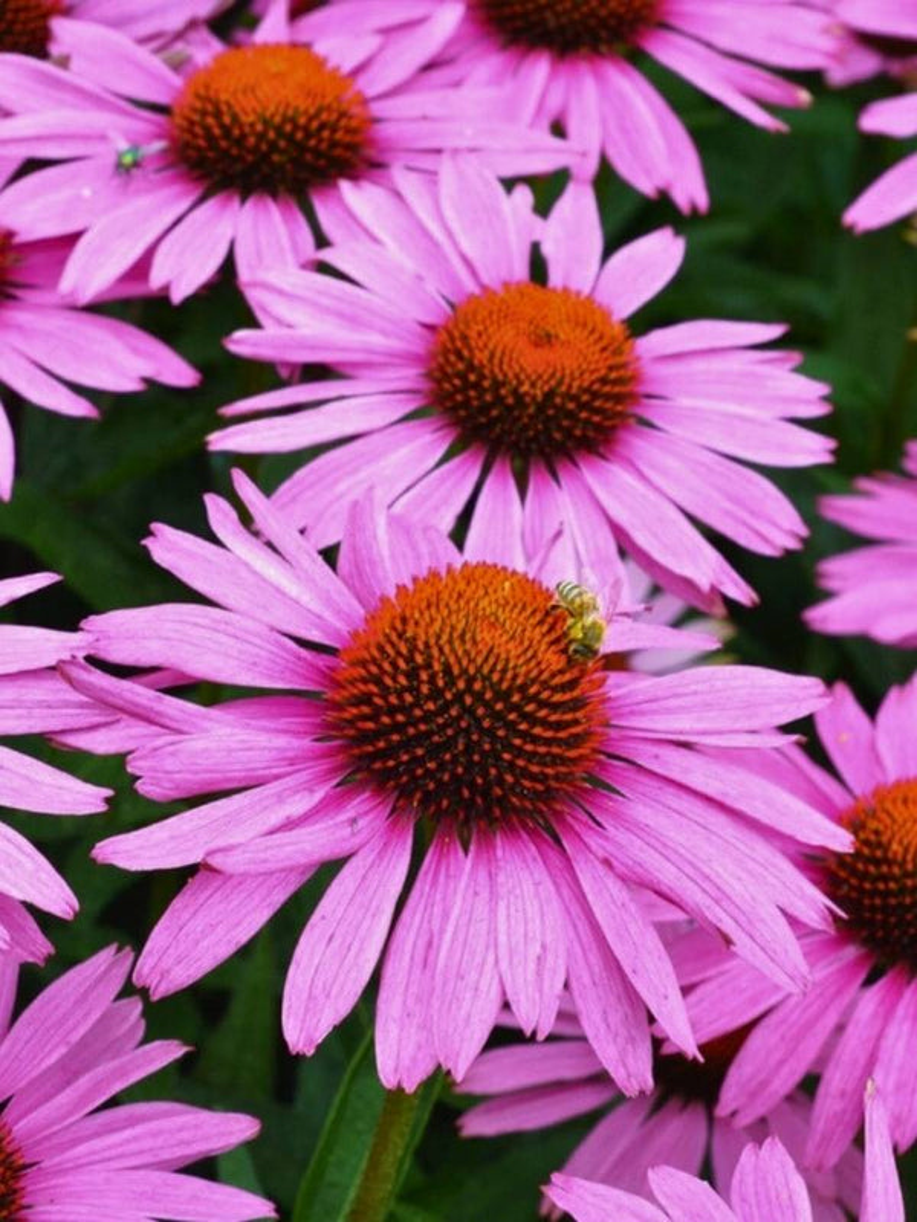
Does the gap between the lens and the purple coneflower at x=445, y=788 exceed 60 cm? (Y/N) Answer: N
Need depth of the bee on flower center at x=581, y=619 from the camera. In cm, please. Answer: It's about 40 cm away.
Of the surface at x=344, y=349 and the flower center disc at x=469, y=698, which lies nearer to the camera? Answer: The nearer one is the flower center disc at x=469, y=698.
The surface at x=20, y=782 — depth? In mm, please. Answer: About 378 mm from the camera.
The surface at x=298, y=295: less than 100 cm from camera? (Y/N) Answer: Y
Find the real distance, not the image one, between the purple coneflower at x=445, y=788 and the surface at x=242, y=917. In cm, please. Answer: 4 cm
